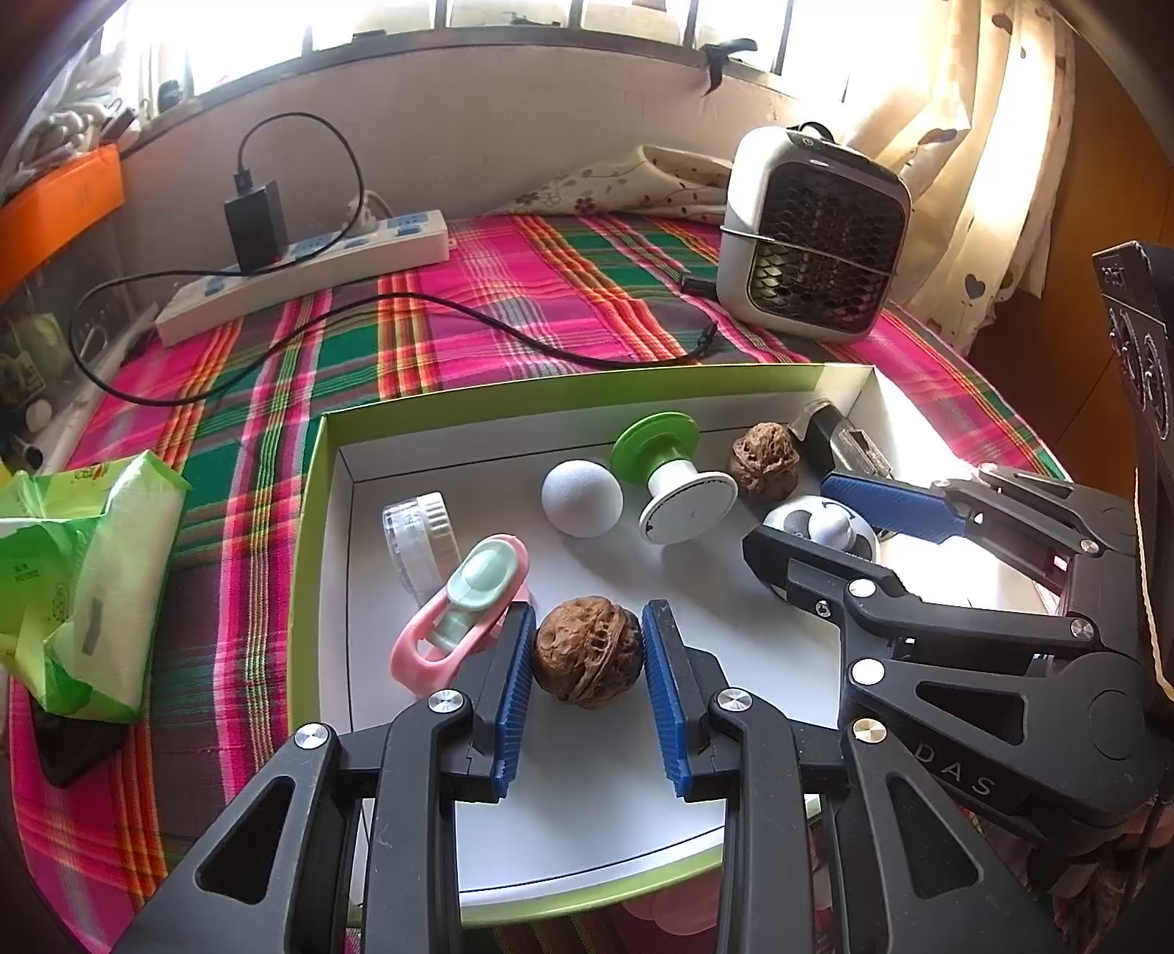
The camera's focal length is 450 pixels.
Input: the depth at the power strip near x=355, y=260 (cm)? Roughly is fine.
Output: 26 cm
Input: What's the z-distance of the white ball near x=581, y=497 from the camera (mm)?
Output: 137 mm
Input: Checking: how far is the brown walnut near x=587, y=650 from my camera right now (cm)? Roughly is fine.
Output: 10 cm
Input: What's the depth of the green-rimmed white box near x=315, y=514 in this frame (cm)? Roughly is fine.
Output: 11 cm
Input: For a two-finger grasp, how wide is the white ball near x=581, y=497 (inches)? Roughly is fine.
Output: 1 in
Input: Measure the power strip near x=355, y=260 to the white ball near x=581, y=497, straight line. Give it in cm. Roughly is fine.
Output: 27 cm
